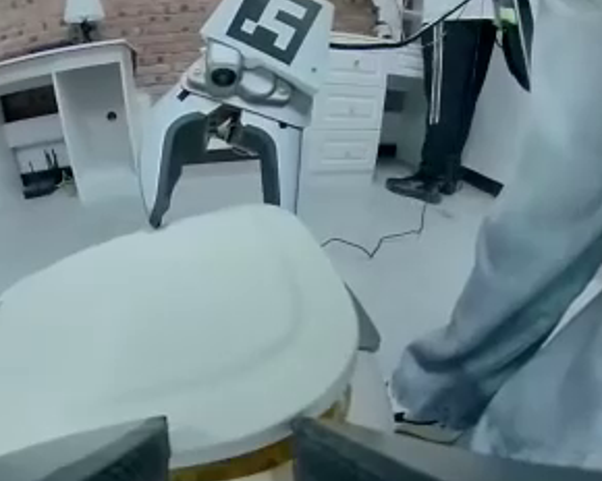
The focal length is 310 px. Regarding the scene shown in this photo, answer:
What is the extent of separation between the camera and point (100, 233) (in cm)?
106.5

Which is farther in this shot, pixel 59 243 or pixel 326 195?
pixel 326 195

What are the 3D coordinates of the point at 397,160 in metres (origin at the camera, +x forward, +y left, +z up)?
(2.326, -0.718, 0.586)

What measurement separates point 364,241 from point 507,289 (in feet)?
2.668

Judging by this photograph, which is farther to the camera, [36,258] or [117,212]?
[117,212]

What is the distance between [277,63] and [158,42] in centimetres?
195.3

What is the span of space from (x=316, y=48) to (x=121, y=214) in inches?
51.46

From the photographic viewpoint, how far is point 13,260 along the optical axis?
0.847 meters

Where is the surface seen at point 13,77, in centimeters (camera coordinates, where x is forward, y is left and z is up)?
(95.2, 122.8, 78.2)

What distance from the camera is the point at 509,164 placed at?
1.691 metres

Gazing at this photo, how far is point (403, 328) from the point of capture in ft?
2.674

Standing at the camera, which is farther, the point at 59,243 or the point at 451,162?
the point at 451,162

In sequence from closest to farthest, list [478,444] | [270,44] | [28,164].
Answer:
[270,44], [478,444], [28,164]

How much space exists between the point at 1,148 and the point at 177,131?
6.454 ft

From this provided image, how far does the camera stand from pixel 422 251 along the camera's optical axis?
118.1cm

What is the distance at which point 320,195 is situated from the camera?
5.129ft

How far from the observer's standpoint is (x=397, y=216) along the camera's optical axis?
1.435m

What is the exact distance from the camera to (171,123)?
212mm

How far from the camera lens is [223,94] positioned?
209mm

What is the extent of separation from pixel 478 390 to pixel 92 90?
2035 mm

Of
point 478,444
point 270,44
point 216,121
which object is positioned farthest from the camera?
point 478,444

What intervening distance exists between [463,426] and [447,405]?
0.047 meters

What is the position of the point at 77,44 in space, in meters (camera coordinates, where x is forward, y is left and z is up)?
(1.371, 1.220, 1.193)
